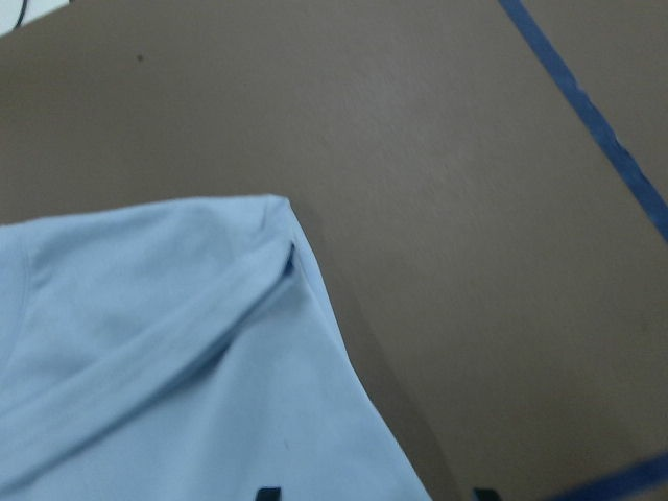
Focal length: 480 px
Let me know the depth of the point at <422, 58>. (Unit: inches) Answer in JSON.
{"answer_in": 10.8}

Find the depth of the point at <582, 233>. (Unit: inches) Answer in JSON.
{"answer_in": 8.9}

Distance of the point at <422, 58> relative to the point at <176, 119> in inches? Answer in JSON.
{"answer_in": 5.9}

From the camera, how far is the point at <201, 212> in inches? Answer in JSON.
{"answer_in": 10.5}

